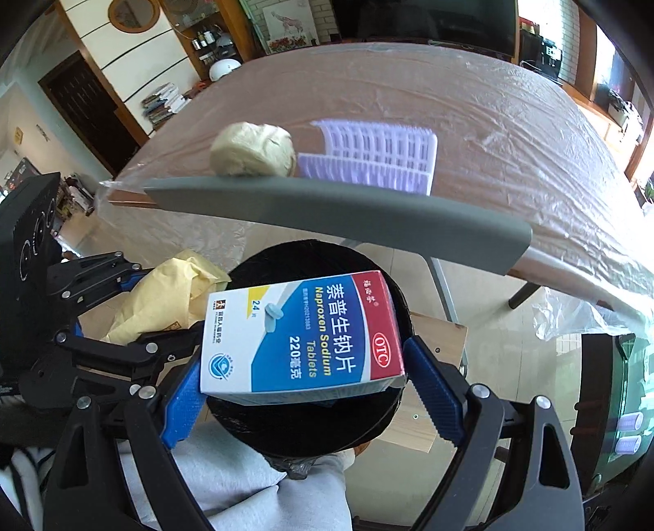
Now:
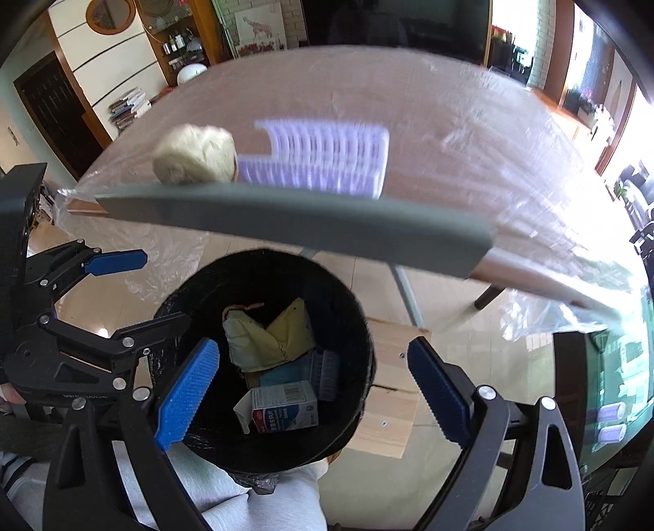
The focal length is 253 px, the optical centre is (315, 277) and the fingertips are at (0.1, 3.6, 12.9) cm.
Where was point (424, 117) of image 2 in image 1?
[465, 116]
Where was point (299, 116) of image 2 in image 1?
[347, 114]
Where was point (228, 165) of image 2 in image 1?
[286, 160]
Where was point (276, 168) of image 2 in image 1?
[335, 164]
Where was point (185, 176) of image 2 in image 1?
[244, 169]
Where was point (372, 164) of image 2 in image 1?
[422, 163]
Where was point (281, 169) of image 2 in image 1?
[340, 166]
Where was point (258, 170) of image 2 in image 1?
[318, 166]
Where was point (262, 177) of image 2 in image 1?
[321, 173]
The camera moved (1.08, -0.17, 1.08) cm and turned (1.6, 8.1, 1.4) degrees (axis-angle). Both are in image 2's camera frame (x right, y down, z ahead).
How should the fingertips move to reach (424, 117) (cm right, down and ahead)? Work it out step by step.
Same point in image 1: (465, 116)
Lens distortion: too large to triangulate
Depth ≈ 17.3 cm
Right of the camera ≈ 9.6 cm
Down from the camera ≈ -14.0 cm
Offset = (right, down, depth) − fingertips = (9.6, -14.0, 17.3) − (0.1, 3.6, 12.9) = (9.5, -17.6, 4.4) cm
Between the fingers? no
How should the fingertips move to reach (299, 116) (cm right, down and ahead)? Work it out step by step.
Same point in image 1: (347, 114)
Lens distortion: too large to triangulate
Depth ≈ 18.8 cm
Right of the camera ≈ -1.3 cm
Down from the camera ≈ -14.1 cm
Offset = (right, down, depth) − fingertips = (-1.3, -14.1, 18.8) − (0.1, 3.6, 12.9) = (-1.4, -17.7, 5.9) cm
Between the fingers? no
